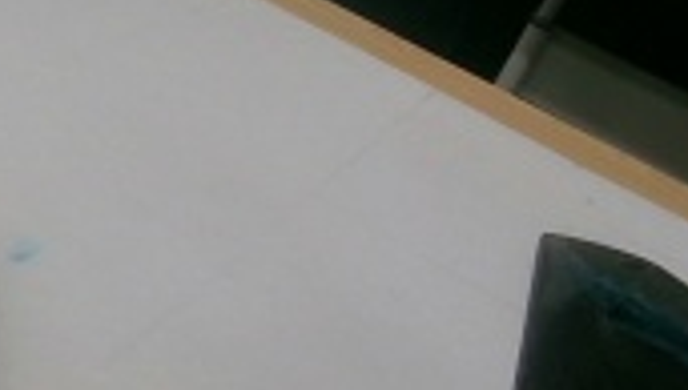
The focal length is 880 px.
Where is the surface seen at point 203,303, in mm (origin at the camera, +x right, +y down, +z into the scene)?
(-43, 33, 264)

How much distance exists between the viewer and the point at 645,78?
1.698m

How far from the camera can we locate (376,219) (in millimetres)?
344

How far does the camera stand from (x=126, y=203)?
0.957 feet

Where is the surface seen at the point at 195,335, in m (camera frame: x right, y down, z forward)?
(-0.044, 0.041, 0.252)

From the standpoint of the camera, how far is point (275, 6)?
0.483 m

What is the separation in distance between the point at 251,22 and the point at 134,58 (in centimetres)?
9.3

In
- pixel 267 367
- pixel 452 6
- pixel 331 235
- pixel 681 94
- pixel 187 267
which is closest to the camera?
pixel 267 367

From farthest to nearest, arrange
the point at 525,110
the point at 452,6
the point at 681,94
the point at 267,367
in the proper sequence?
the point at 452,6, the point at 681,94, the point at 525,110, the point at 267,367

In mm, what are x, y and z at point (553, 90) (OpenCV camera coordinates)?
(383, -193, 1775)

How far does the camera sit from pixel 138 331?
0.243m

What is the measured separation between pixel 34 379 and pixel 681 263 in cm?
29.5

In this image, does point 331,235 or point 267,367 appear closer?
point 267,367

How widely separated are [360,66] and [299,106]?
74 mm

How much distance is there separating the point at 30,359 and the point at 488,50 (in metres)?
1.703

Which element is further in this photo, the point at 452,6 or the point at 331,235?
the point at 452,6

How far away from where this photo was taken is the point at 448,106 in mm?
456

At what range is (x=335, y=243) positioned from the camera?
0.320m

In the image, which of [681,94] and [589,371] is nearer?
[589,371]

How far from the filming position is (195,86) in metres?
0.378

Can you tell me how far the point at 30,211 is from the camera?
268 millimetres

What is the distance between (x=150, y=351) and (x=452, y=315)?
115 millimetres

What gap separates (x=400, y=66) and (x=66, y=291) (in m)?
0.309
